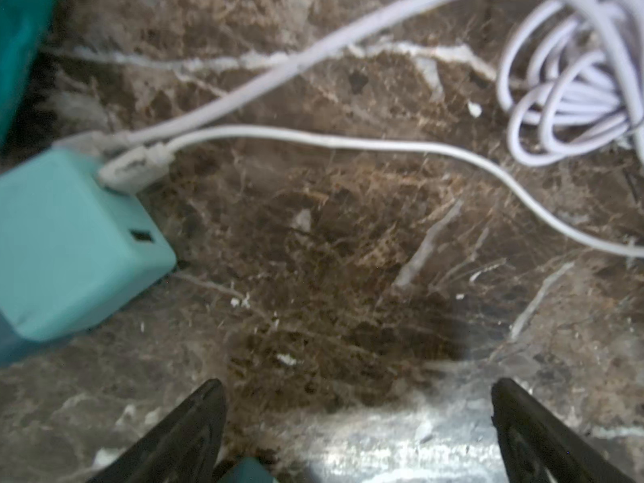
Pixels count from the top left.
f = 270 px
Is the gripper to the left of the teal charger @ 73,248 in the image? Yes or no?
no

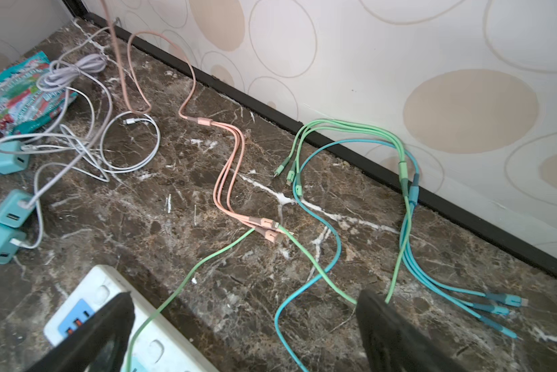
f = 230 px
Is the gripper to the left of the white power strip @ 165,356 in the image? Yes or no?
no

